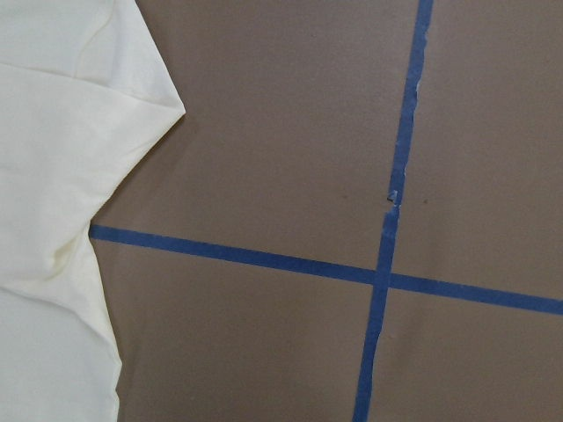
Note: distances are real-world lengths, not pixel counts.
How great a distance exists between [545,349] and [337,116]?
0.697ft

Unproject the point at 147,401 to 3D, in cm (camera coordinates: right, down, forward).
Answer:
(-9.4, 13.3, 28.1)

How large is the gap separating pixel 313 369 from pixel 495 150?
19.6 centimetres

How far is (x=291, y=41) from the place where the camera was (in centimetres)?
29.1

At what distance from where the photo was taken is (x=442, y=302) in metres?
0.277

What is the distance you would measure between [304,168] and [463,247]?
0.398 ft

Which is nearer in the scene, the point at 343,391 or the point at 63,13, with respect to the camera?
the point at 343,391

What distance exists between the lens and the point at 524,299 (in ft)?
0.902

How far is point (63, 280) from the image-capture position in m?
0.280

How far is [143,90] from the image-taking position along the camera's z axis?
0.290 meters

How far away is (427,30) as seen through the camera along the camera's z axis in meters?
0.287

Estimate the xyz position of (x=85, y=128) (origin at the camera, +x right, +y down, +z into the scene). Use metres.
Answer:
(-0.139, -0.057, 0.288)

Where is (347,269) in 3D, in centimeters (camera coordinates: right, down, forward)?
(4.5, 4.1, 28.0)

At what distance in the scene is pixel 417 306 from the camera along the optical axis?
27.8 centimetres

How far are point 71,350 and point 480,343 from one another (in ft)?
0.917

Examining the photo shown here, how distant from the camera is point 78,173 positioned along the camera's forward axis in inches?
11.14

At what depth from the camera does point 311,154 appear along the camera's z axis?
0.937 ft

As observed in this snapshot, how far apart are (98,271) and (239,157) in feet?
0.418

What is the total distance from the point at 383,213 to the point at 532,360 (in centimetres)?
14.0

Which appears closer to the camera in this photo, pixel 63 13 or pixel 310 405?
pixel 310 405
